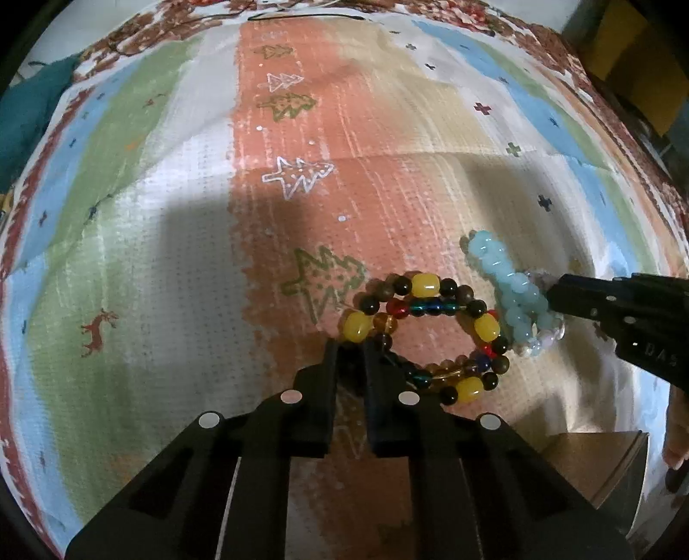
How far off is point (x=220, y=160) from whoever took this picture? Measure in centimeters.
It's roughly 14.1cm from the lens.

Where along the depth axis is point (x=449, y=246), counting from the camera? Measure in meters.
0.144m or so.

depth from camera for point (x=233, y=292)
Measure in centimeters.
I'd estimate 12.1cm.

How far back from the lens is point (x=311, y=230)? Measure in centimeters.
Around 13.6cm.

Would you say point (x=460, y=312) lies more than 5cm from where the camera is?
Yes

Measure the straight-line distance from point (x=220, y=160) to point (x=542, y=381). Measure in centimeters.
24.6cm

